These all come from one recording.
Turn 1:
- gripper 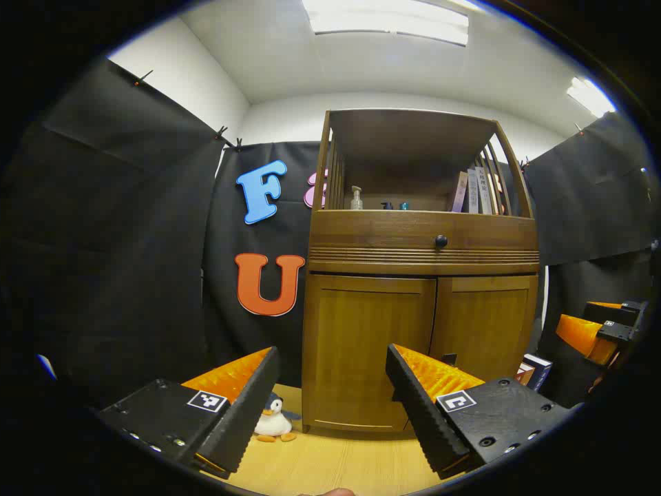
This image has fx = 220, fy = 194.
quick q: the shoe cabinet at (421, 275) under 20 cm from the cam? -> No
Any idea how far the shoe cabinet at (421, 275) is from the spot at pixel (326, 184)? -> 37.0 cm
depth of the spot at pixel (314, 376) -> 40.3 cm
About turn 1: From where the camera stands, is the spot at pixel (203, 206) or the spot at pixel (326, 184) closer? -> The spot at pixel (326, 184)
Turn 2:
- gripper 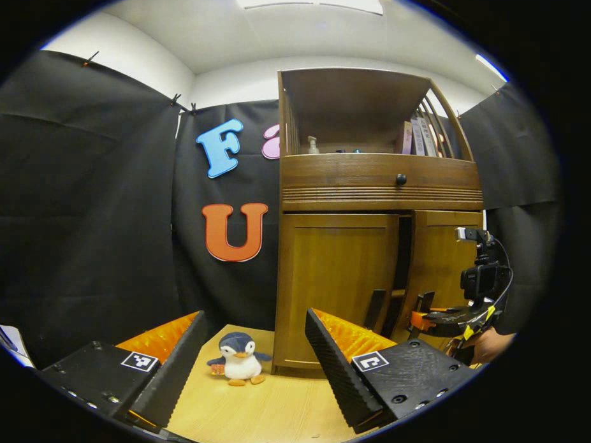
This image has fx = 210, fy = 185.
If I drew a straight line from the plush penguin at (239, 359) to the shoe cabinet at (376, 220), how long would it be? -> 50.5 cm
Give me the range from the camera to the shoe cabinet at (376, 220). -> 40.7 cm
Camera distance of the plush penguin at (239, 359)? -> 40.0 cm
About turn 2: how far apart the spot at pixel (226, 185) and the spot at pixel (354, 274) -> 69.3 cm
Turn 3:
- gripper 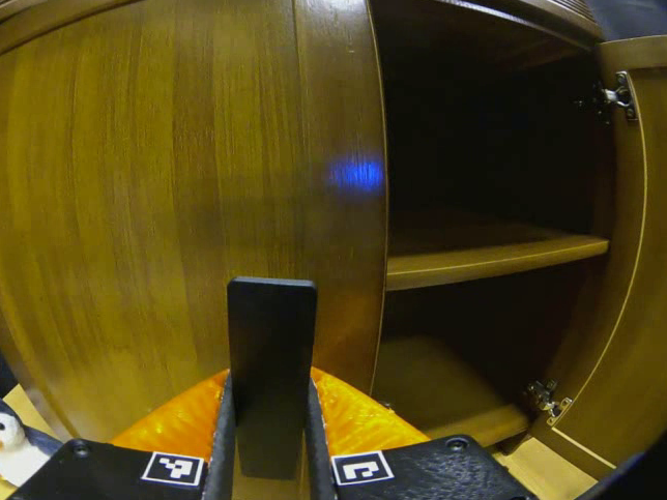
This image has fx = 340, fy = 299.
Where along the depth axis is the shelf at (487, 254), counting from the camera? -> 21.3 cm
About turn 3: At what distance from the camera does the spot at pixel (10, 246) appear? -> 12.7 cm
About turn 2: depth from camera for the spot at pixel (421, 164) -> 39.9 cm
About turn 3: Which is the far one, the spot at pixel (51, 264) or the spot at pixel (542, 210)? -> The spot at pixel (542, 210)
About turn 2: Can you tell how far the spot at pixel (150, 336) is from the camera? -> 7.8 cm
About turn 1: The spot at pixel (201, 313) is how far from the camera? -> 76.2 cm
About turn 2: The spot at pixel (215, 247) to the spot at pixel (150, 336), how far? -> 81.2 cm
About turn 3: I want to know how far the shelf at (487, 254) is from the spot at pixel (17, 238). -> 30.0 cm
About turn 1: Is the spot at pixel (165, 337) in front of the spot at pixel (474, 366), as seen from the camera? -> No
